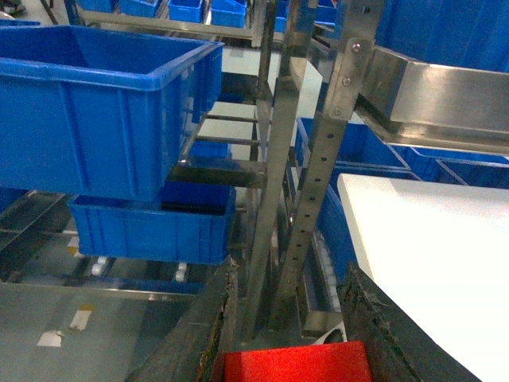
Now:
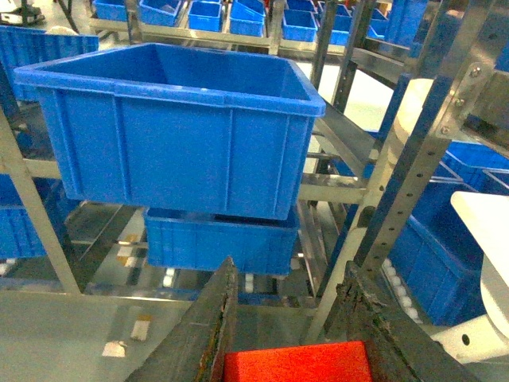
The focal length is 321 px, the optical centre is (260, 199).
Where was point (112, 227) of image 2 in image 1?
[50, 216]
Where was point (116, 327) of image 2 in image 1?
[56, 317]
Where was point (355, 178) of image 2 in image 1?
[260, 162]
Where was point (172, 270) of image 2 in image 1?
[104, 258]
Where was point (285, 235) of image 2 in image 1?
[215, 223]
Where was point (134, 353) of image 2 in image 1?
[71, 343]
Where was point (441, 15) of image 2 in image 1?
out of view
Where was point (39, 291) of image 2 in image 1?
out of view
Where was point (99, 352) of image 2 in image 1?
[34, 342]
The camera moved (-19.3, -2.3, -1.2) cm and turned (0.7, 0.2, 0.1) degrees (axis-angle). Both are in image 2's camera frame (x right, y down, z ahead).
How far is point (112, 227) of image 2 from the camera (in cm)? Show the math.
Match in image 1: (50, 216)
Lens distortion: small
Corrected for the turn = (50, 216) rotated by (-0.7, -0.2, -0.1) degrees = (48, 220)
Parallax in x = 48 − 112 = -64 px
Pixels from centre = 48 − 260 = -212 px
Depth = (focal length × move right − pixels from centre × move ahead) ÷ parallax = (321 × (-19.3) − (-212) × (-1.2)) ÷ (-64) = (-6195.3 − 254.4) ÷ (-64) = -6449.7 ÷ (-64) = 100.8 cm
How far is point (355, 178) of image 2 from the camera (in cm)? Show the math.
Match in image 1: (260, 162)
Lens distortion: small
Corrected for the turn = (260, 162) rotated by (-0.7, -0.2, -0.1) degrees = (259, 166)
Parallax in x = 259 − 355 = -96 px
Pixels from centre = 259 − 260 = -1 px
Depth = (focal length × move right − pixels from centre × move ahead) ÷ parallax = (321 × (-19.3) − (-1) × (-1.2)) ÷ (-96) = (-6195.3 − 1.2) ÷ (-96) = -6196.5 ÷ (-96) = 64.5 cm
